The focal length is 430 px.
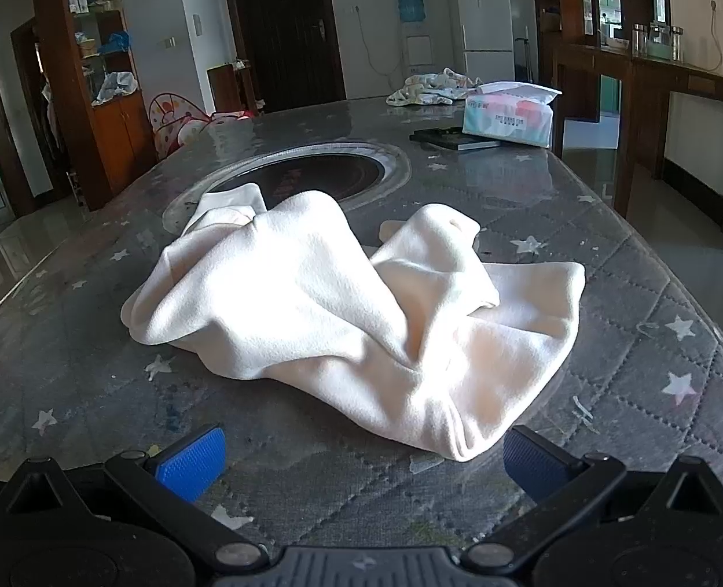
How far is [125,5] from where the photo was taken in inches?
106.99

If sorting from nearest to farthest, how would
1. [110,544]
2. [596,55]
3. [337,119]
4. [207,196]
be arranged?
[110,544] < [207,196] < [337,119] < [596,55]

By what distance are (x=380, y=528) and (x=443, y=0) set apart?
4430 mm

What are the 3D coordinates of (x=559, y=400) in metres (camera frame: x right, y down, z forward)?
(0.098, 0.052, 0.192)

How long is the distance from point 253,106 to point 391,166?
3834mm

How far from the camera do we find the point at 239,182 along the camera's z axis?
1.825ft

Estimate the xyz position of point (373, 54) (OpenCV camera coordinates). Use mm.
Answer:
(117, -2393, 3824)

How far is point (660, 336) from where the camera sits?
0.703 ft

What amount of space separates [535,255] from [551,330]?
0.10 metres

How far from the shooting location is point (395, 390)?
0.18m

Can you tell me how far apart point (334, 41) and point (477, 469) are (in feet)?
14.76

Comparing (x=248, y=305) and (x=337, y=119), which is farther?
(x=337, y=119)

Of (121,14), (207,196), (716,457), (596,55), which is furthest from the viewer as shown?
(121,14)

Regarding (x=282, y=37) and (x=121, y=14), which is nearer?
(x=121, y=14)

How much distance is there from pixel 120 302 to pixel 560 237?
0.37m

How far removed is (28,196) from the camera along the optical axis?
139.15 inches

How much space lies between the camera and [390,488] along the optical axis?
167 mm

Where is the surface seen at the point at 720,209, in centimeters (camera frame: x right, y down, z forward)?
(180.3, -46.7, 157.8)

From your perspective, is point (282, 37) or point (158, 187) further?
point (282, 37)

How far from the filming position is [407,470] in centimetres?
17.4

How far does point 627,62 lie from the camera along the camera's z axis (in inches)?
47.47

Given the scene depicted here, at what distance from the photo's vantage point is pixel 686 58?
55.76 inches

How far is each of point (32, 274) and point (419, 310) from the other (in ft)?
1.68
